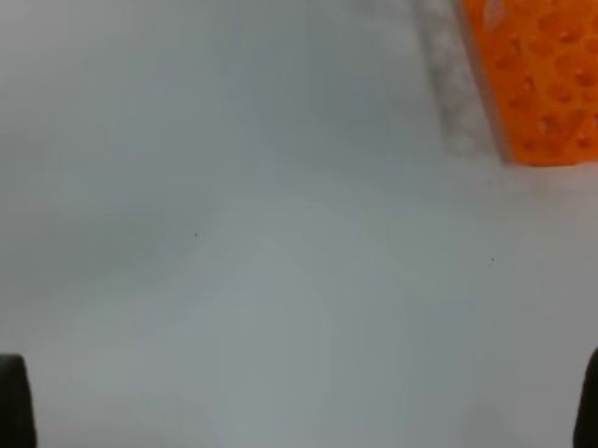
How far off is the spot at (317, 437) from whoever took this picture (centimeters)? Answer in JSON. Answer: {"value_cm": 37.1}
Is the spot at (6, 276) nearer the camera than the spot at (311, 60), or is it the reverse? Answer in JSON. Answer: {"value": "spot at (6, 276)"}
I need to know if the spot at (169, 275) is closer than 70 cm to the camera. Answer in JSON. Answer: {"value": true}
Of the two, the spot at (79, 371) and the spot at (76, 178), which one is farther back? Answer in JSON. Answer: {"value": "spot at (76, 178)"}
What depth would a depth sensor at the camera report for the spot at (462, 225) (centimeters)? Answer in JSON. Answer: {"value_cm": 45.0}
